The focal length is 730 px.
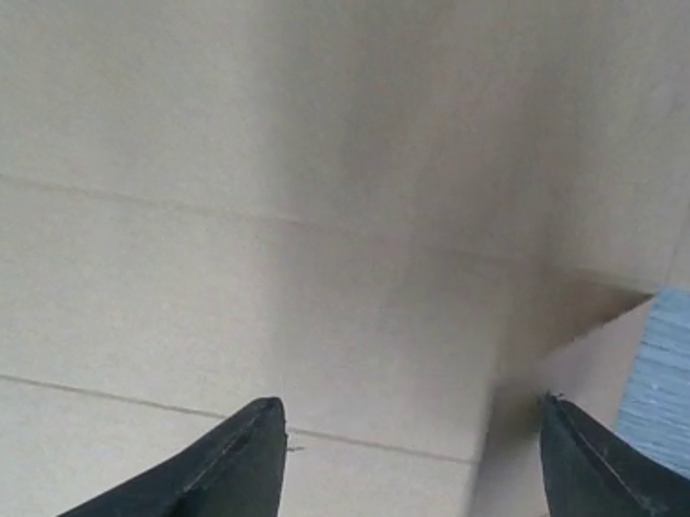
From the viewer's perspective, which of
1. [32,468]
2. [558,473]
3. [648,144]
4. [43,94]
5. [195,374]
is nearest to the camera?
[558,473]

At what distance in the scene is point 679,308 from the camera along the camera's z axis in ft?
0.533

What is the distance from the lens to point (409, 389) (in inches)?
7.38

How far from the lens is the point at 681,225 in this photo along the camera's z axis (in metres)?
0.155

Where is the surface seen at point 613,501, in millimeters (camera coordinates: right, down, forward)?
(35, 31, 88)

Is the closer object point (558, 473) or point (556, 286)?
point (558, 473)

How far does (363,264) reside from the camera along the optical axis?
0.175 metres

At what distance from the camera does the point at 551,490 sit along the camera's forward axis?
0.132 m

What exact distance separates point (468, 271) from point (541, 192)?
0.084 ft

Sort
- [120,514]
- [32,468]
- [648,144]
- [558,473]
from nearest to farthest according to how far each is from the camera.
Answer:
[120,514] → [558,473] → [648,144] → [32,468]

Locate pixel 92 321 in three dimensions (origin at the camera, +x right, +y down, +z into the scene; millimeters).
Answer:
(-67, 17, 199)

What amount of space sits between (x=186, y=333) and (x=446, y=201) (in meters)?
0.078

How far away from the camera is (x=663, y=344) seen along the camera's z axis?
0.548 ft

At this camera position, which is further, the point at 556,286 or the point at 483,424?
the point at 483,424

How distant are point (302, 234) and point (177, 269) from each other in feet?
0.114

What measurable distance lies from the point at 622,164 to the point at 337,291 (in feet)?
0.239

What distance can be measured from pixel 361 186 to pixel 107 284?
73mm

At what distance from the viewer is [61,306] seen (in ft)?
0.652

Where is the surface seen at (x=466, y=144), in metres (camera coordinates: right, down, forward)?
(0.027, -0.025, 0.158)

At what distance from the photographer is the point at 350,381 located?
0.190 metres

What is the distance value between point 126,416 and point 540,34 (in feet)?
0.496

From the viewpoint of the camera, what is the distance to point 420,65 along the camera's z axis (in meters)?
0.153

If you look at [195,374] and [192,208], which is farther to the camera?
[195,374]
